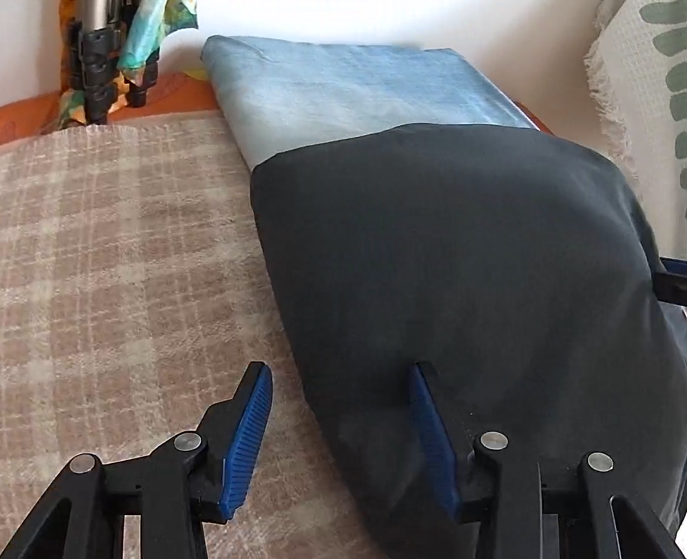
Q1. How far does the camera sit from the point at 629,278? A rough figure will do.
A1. 5 inches

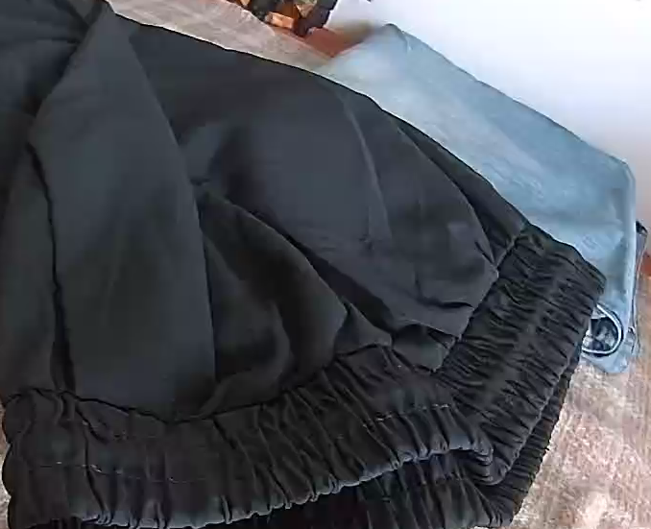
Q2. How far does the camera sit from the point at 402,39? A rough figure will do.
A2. 19 inches

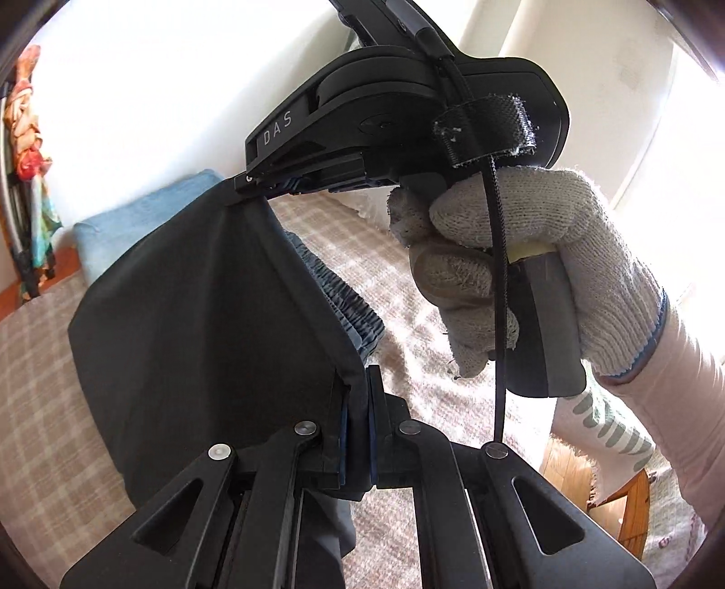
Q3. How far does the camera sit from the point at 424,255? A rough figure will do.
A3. 4 inches

